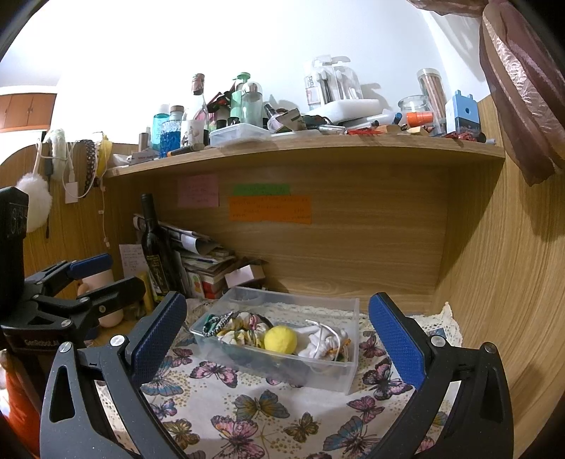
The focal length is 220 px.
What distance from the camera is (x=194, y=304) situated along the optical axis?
421mm

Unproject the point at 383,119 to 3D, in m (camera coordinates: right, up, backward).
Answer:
(0.132, 0.144, -0.222)

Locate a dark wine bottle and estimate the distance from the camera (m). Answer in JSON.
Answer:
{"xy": [155, 250], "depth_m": 0.416}

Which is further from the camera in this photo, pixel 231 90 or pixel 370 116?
pixel 231 90

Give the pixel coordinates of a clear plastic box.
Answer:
(348, 370)

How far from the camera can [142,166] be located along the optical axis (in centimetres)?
33.7

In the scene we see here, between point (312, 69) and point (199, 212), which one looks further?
point (199, 212)

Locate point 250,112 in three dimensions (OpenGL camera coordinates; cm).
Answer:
(-5.0, 23.0, -36.5)

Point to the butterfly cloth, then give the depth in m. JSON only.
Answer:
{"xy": [247, 416], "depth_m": 0.215}

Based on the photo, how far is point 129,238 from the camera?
0.497 m

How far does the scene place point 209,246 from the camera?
0.534m

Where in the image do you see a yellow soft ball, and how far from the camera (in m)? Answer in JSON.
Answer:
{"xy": [280, 340], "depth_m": 0.274}

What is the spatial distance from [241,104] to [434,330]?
0.592 meters

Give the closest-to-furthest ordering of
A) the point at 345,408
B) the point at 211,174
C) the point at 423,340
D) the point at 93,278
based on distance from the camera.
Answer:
the point at 423,340
the point at 345,408
the point at 93,278
the point at 211,174

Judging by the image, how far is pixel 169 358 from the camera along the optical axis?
0.305 metres

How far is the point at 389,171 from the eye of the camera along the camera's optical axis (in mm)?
399

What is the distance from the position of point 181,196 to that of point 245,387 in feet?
1.700

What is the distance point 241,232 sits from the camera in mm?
548

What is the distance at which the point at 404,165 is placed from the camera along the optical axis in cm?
38.3

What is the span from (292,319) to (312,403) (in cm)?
21.4

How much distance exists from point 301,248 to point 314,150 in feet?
0.916
